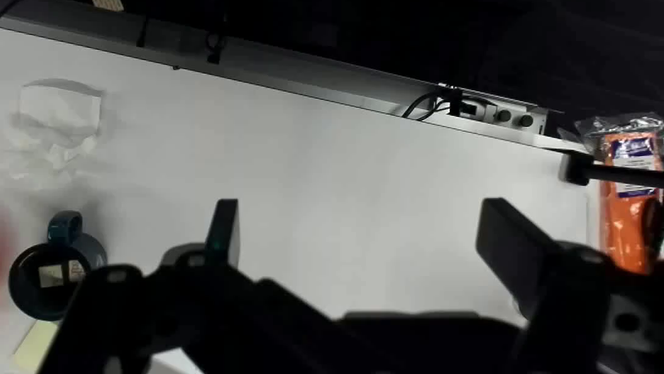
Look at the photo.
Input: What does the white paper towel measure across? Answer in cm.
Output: Approximately 12.1 cm.
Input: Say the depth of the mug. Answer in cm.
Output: Approximately 57.2 cm.
